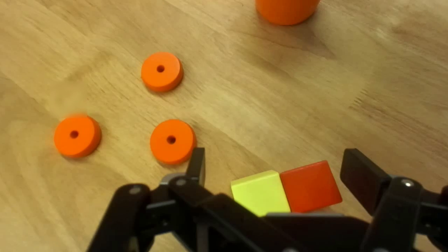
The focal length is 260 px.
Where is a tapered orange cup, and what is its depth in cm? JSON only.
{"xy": [285, 12], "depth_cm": 21.7}
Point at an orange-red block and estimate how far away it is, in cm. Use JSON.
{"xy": [312, 191], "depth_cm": 16.9}
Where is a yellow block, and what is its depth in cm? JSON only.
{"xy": [257, 189], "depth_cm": 17.4}
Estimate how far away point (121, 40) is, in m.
0.248
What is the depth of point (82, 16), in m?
0.259
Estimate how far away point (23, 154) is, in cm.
22.2
